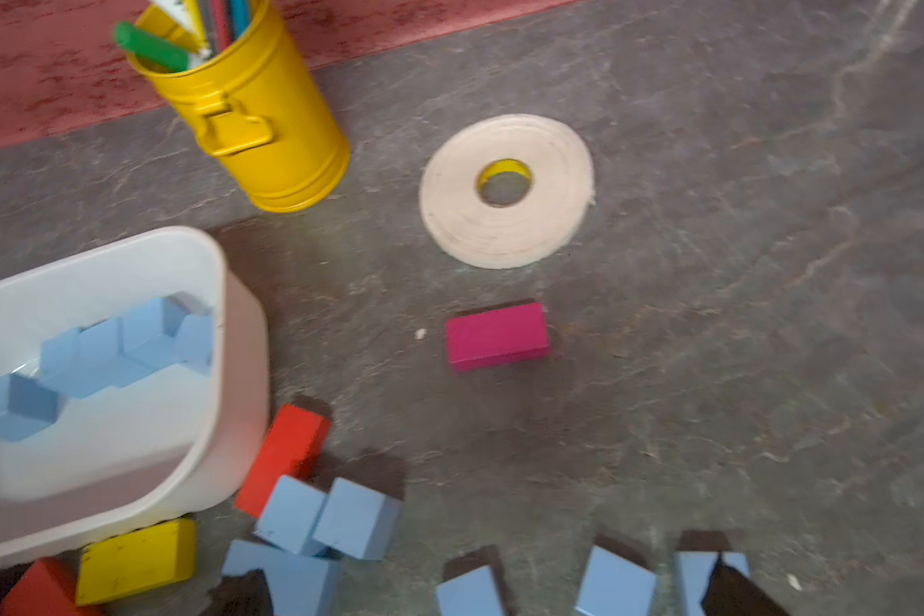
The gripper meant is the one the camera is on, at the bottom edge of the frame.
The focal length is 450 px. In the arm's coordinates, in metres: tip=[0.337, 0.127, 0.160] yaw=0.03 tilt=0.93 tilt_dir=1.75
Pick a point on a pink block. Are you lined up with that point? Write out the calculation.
Pink block: at (501, 335)
Spot straight below the gripper: (542, 589)
Error right in the picture ≈ -0.016 m
Error up in the picture ≈ 0.127 m
Picture right, in the arm's axes = (cos(yaw), sin(yaw)) = (cos(0.03), sin(0.03)) = (1.000, 0.030)
Picture up, in the arm's axes = (-sin(yaw), cos(yaw)) = (-0.030, 1.000)
Move = error right · picture right + error up · picture up = -0.016 · (1.000, 0.030) + 0.127 · (-0.030, 1.000) = (-0.020, 0.127) m
New position = tip + move = (0.337, 0.127) + (-0.020, 0.127) = (0.317, 0.254) m
Distance to move = √((-0.020)² + 0.127²) = 0.129 m
Lined up (within 0.02 m)? 0.129 ≥ 0.02, so no
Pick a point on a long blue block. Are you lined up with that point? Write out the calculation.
Long blue block: at (695, 564)
Spot straight below the gripper: (542, 589)
Error right in the picture ≈ 0.072 m
Error up in the picture ≈ 0.010 m
Picture right, in the arm's axes = (cos(yaw), sin(yaw)) = (cos(0.03), sin(0.03)) = (1.000, 0.030)
Picture up, in the arm's axes = (-sin(yaw), cos(yaw)) = (-0.030, 1.000)
Move = error right · picture right + error up · picture up = 0.072 · (1.000, 0.030) + 0.010 · (-0.030, 1.000) = (0.072, 0.012) m
New position = tip + move = (0.337, 0.127) + (0.072, 0.012) = (0.409, 0.139) m
Distance to move = √(0.072² + 0.012²) = 0.073 m
Lined up (within 0.02 m)? 0.073 ≥ 0.02, so no
